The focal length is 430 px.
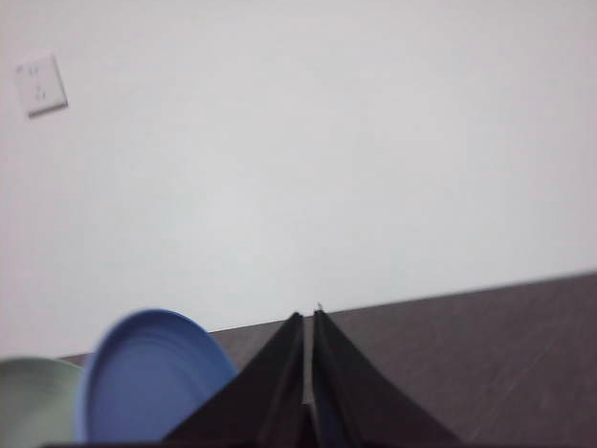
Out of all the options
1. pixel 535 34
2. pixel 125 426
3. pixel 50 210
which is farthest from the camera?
pixel 50 210

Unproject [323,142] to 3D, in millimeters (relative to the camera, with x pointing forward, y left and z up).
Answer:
(744, -44, 142)

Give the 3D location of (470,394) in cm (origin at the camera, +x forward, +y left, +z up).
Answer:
(46.3, -18.5, -18.4)

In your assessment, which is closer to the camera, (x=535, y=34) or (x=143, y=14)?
(x=535, y=34)

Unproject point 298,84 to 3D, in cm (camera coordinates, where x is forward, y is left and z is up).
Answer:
(73.5, 0.1, 23.8)

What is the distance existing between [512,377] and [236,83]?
604 millimetres

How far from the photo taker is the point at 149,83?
776 millimetres

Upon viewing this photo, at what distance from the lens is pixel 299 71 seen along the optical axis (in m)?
0.731

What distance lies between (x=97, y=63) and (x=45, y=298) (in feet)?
1.560

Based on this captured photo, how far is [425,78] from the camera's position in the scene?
700mm

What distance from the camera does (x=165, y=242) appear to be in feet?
2.703

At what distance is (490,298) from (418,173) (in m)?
0.232

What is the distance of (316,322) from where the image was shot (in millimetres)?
111

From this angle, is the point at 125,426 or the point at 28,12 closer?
the point at 125,426

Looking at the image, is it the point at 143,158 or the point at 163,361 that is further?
the point at 143,158

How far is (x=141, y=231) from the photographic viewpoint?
82.7cm

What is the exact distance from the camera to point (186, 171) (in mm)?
793

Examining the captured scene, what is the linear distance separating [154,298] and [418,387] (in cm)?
54.9

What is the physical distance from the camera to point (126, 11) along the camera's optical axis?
0.761 m

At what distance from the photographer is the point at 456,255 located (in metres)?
0.737

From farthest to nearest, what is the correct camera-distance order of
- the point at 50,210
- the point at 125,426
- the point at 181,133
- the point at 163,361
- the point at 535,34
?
1. the point at 50,210
2. the point at 181,133
3. the point at 535,34
4. the point at 163,361
5. the point at 125,426

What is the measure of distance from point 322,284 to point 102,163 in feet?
1.537

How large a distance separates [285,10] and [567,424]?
684 mm
